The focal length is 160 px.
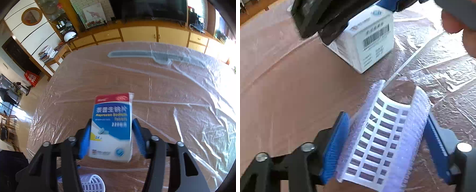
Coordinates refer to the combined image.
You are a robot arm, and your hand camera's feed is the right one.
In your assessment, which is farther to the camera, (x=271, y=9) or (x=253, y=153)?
(x=271, y=9)

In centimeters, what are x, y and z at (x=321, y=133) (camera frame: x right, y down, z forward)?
(-2.2, 2.2, 9.4)

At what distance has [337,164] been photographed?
87 millimetres

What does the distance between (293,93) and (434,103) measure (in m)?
0.14

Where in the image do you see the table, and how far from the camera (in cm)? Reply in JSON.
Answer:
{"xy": [266, 89], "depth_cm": 17.3}

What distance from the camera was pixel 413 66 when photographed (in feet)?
0.48

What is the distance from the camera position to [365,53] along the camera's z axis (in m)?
0.14

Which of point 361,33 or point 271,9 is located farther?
point 271,9

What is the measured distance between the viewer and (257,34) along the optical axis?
0.814 ft

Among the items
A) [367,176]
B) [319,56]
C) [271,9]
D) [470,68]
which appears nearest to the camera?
[367,176]

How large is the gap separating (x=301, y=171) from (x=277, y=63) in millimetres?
166

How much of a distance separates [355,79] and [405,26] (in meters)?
0.09

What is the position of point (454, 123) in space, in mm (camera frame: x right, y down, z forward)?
(76, 24, 114)

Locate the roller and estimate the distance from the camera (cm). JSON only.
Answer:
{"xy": [386, 140], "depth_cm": 8.9}

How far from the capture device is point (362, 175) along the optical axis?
8.2cm

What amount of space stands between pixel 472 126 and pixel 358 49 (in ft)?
0.37

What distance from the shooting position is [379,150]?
87 millimetres

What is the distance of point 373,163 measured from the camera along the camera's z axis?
0.275ft

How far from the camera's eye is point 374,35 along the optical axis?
0.13 metres
